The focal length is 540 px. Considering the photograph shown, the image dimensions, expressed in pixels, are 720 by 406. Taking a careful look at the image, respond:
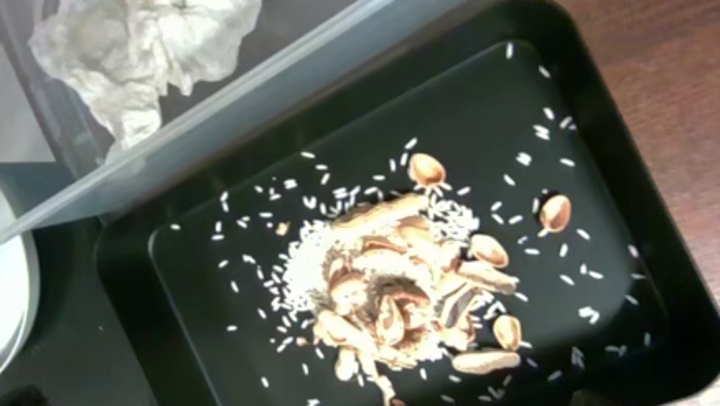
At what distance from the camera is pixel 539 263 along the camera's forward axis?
11.10 inches

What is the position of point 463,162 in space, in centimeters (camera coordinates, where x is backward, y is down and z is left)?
(-28.7, -2.1, -5.3)

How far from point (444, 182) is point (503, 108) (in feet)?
0.156

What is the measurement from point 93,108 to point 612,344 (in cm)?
30.4

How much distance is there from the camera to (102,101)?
0.290 meters

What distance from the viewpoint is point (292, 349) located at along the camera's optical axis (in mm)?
312

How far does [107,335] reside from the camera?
33.6 centimetres

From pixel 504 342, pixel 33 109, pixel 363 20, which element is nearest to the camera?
pixel 363 20

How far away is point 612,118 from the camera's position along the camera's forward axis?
248 millimetres

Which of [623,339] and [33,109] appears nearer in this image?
[623,339]

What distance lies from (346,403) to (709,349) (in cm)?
17.9

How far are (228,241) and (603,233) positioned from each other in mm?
203

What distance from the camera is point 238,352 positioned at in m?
0.320

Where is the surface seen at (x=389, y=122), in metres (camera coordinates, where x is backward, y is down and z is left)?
(-0.294, -0.043, -0.015)

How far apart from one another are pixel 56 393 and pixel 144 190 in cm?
17.8

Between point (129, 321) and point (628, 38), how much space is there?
0.990 ft

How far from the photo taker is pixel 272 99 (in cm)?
24.2

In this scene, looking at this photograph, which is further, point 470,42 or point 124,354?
point 124,354

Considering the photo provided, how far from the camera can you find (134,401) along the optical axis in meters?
0.335

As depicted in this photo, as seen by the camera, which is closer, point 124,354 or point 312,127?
point 312,127

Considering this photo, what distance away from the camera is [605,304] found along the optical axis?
0.909 ft

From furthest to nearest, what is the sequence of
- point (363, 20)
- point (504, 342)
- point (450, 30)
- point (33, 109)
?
point (33, 109), point (504, 342), point (450, 30), point (363, 20)

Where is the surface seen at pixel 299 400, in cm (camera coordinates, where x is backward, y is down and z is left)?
(-31.3, 11.8, 3.7)
